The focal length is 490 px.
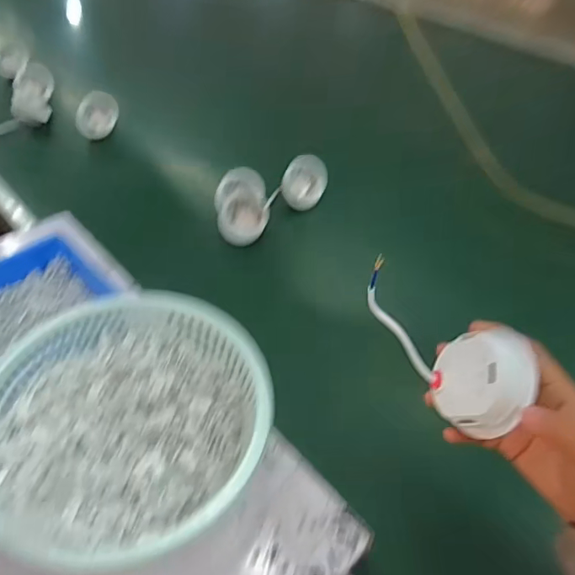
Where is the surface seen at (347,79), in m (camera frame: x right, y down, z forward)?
(0.140, -0.495, 1.226)

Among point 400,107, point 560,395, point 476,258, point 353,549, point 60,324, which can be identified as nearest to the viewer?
point 560,395

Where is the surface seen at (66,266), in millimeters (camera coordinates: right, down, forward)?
(-275, -26, 592)

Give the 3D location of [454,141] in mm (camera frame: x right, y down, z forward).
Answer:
(353, -310, 1100)

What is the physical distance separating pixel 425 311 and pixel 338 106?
1.786ft

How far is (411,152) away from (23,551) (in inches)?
42.48

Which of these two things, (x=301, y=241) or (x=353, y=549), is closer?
(x=353, y=549)

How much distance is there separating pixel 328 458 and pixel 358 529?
0.75 m

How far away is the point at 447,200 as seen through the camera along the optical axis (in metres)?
1.10

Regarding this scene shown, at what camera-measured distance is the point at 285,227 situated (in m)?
1.23

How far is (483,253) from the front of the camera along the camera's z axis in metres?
1.03

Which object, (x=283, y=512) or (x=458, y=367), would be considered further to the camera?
(x=283, y=512)

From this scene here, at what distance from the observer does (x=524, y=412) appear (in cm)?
30.2

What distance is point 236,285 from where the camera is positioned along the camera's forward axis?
127.0cm

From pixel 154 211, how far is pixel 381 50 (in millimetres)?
653

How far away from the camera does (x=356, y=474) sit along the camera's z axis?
1120 mm

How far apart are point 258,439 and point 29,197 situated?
3.082ft

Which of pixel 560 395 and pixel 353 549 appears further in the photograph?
pixel 353 549

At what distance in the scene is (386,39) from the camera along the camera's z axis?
1.17 metres

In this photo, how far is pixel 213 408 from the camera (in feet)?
1.46

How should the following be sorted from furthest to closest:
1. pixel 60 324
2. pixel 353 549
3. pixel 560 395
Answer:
1. pixel 60 324
2. pixel 353 549
3. pixel 560 395

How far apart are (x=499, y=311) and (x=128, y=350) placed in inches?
30.94

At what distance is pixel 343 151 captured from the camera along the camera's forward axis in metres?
1.25
